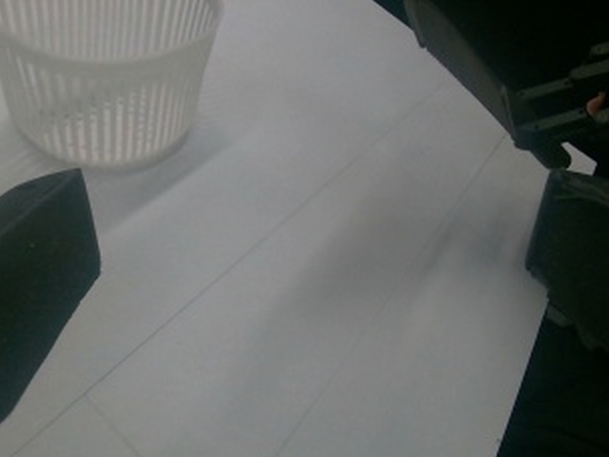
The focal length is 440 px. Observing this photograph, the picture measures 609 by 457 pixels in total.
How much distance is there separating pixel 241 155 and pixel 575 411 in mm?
309

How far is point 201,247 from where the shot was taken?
0.916 feet

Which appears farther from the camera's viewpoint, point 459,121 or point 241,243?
point 459,121

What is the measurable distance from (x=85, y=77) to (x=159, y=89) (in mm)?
43

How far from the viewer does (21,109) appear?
247 mm

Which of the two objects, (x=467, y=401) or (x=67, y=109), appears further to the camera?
(x=467, y=401)

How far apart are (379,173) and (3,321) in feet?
1.138

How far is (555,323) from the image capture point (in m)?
0.376

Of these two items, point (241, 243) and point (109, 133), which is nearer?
point (109, 133)

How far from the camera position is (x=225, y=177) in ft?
1.044

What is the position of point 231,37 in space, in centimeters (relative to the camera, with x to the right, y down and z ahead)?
(-7.2, -18.7, 41.6)

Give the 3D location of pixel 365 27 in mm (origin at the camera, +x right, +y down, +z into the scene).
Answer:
(73, -243, 524)

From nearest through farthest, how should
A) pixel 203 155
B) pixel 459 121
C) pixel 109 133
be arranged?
pixel 109 133
pixel 203 155
pixel 459 121

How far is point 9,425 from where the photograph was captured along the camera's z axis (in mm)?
190

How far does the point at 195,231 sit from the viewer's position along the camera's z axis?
0.931 ft

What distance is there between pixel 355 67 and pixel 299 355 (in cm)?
32.7

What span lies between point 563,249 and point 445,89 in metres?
0.477

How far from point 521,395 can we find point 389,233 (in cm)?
15.1

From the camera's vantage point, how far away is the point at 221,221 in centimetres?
29.6

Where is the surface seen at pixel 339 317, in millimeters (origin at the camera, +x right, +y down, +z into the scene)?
(23, 59, 288)

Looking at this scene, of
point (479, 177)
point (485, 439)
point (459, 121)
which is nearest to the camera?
point (485, 439)

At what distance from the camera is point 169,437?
8.38 inches

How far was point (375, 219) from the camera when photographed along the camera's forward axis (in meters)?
0.350
